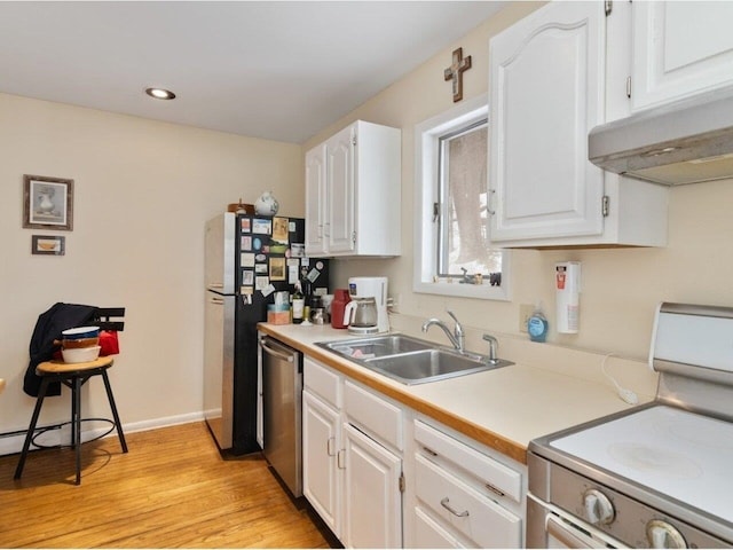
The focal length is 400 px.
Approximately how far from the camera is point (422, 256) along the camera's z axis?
7.23 feet

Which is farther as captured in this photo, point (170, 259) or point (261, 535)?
point (170, 259)

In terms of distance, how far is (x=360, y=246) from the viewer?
2.25m

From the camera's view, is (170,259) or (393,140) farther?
(170,259)

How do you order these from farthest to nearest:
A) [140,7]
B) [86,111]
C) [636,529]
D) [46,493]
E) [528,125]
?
[86,111] → [46,493] → [140,7] → [528,125] → [636,529]

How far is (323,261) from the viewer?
10.2 ft

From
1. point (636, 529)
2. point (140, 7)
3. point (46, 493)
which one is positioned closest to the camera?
point (636, 529)

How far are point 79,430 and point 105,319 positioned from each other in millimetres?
743

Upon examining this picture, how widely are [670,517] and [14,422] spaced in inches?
139

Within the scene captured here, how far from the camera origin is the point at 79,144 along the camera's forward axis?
2828 mm

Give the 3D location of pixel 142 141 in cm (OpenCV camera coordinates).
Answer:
(-168, -100, 302)

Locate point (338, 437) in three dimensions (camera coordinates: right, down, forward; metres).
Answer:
(-0.12, 0.68, 1.69)

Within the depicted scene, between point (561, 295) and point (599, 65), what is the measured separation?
2.41 ft

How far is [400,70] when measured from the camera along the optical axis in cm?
230

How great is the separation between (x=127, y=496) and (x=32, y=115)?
2.52 meters

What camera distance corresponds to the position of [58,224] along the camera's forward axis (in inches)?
109

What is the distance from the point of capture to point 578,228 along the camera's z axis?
44.4 inches

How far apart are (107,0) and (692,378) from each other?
2528mm

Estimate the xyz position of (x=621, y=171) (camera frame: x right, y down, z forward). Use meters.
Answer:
(0.65, -0.27, 1.03)

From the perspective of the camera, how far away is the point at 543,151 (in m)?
1.21

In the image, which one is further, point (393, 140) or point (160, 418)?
point (160, 418)

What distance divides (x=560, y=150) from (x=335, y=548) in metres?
1.83

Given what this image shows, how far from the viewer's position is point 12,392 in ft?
8.71
